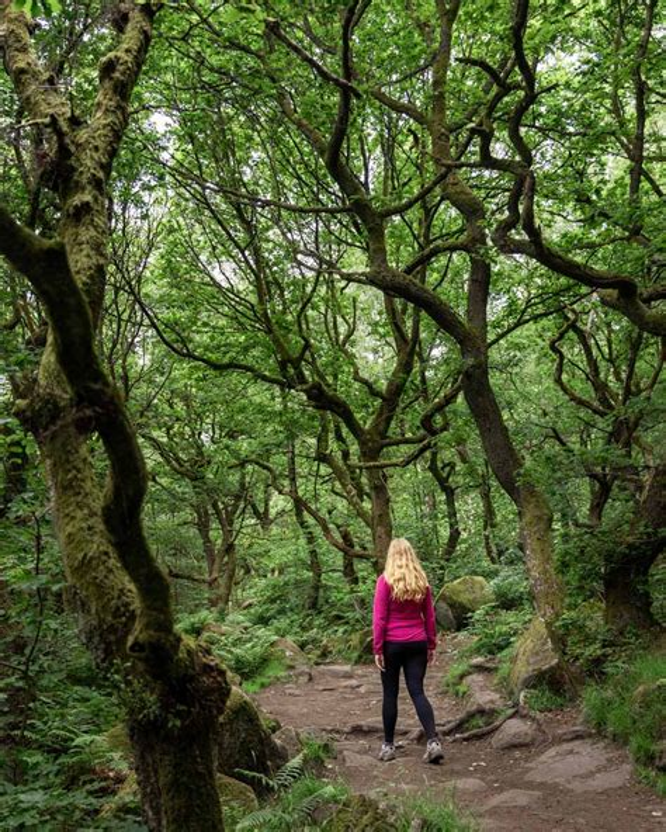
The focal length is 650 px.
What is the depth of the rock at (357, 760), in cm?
701.2
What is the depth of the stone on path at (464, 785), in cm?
593.0
